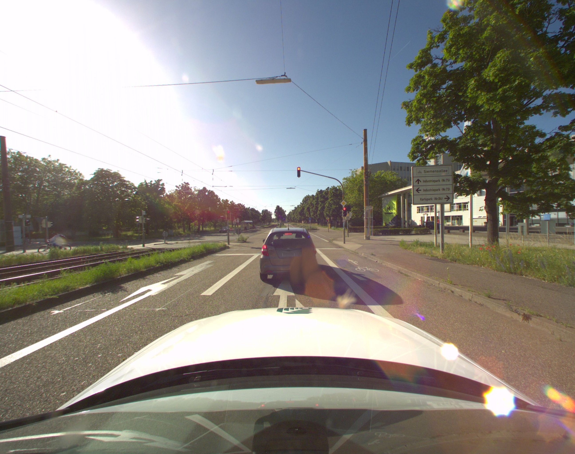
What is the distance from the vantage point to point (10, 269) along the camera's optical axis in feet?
29.8

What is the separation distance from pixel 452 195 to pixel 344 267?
653cm

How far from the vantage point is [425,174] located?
10.1 m

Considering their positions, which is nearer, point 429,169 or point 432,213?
point 429,169

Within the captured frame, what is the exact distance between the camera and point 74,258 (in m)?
12.5

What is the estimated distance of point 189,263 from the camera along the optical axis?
9.41m

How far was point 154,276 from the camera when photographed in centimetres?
691

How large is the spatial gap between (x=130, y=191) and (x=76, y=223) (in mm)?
9517

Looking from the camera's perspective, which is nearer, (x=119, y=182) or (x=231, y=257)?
(x=231, y=257)

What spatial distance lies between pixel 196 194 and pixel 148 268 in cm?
6753

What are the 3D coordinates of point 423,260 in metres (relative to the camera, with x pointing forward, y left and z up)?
(8.75, -5.37, -1.40)

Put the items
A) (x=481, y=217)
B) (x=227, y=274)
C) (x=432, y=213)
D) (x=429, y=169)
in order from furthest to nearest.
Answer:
1. (x=432, y=213)
2. (x=481, y=217)
3. (x=429, y=169)
4. (x=227, y=274)

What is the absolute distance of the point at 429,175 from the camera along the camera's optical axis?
1007 cm

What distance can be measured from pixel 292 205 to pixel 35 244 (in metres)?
58.1

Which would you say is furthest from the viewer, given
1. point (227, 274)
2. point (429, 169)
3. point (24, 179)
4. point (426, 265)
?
point (24, 179)

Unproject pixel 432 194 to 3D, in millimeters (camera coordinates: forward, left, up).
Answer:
(10086, -6591, 1435)

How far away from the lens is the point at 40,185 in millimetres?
39935

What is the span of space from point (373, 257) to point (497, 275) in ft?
14.4

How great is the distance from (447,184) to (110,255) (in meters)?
19.8

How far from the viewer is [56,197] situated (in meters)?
42.3

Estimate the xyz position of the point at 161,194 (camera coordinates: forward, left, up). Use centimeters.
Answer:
(4475, 2708, 637)

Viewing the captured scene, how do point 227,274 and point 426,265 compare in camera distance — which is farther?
point 426,265

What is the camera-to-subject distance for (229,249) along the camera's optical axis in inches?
592
